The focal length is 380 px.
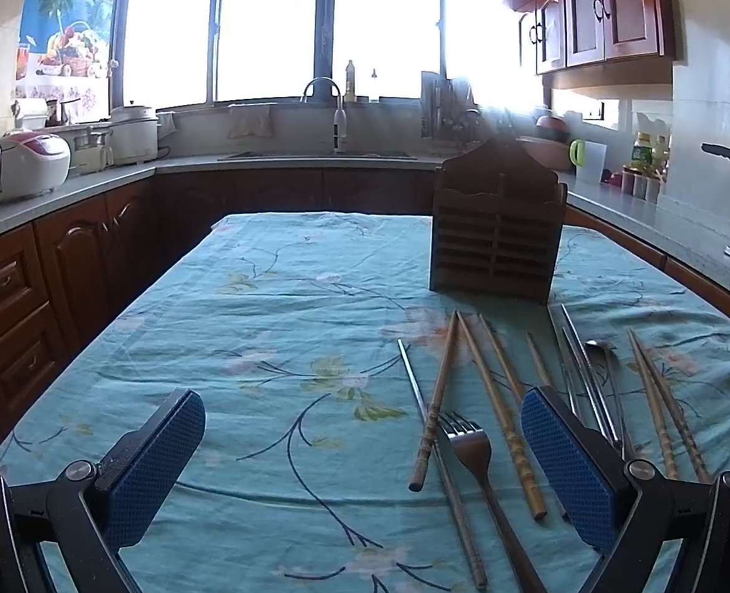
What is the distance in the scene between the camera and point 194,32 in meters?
1.690

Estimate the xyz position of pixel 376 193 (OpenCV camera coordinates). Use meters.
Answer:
(0.045, -0.387, 1.415)

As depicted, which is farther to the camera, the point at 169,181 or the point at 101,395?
the point at 169,181

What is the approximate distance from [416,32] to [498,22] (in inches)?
19.57

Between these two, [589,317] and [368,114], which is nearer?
[589,317]

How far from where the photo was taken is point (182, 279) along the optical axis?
1.419 ft

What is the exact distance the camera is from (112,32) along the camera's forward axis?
1.559m

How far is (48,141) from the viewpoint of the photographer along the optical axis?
0.843m

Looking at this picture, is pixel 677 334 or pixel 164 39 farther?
pixel 164 39

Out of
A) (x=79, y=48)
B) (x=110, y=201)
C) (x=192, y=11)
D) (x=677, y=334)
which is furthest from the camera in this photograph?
(x=192, y=11)

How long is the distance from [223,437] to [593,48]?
1.551 metres

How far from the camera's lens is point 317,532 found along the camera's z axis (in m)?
0.162

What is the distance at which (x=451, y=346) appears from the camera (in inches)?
12.74

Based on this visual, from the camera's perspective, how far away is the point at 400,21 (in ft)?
5.660

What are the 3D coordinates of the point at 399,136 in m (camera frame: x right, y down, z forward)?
(0.171, -0.787, 1.778)

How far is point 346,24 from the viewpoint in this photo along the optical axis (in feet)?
5.682

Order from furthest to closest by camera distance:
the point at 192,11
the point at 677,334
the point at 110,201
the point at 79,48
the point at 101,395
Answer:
the point at 192,11 → the point at 79,48 → the point at 110,201 → the point at 677,334 → the point at 101,395

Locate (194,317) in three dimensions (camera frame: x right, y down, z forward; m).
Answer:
(-0.168, 0.021, 0.353)

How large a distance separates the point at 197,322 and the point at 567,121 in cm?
209.3

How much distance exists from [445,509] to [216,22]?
7.945ft

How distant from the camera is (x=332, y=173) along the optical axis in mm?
1379

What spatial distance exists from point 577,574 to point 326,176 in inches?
55.39

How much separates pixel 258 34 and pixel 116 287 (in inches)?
62.57
